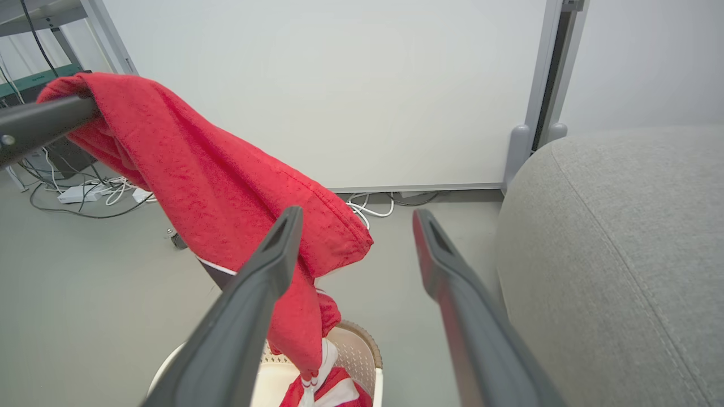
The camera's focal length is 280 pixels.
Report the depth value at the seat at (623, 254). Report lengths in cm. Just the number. 21.6
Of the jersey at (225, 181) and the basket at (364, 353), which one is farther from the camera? basket
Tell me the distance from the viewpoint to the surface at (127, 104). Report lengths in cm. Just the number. 14.8
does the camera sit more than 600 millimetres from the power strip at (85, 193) yes
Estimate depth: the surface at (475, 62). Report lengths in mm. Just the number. 574
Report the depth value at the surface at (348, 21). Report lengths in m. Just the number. 0.562
